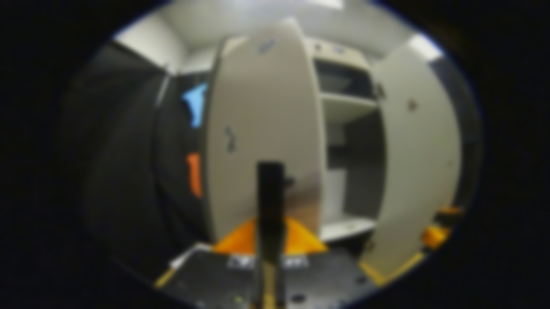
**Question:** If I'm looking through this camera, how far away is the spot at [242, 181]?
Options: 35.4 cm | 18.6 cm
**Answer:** 18.6 cm

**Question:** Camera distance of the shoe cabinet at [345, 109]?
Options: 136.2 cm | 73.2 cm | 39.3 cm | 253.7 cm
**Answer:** 39.3 cm

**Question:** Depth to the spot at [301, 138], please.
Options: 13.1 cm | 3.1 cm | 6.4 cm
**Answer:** 13.1 cm

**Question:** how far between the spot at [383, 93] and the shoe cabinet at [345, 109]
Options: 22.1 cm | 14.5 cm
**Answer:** 14.5 cm

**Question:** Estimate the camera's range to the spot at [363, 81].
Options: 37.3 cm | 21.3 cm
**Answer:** 37.3 cm

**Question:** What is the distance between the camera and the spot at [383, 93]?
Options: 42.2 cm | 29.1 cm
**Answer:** 29.1 cm

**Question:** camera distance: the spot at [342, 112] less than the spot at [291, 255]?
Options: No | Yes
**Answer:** No

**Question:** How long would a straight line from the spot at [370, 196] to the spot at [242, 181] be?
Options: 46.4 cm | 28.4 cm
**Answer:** 46.4 cm

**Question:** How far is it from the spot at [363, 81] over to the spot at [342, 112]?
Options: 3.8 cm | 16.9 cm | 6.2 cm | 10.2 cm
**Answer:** 16.9 cm

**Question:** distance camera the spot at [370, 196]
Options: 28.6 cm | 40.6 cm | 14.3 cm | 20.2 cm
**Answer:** 40.6 cm

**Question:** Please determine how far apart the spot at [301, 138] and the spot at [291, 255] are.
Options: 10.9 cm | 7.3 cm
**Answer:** 10.9 cm

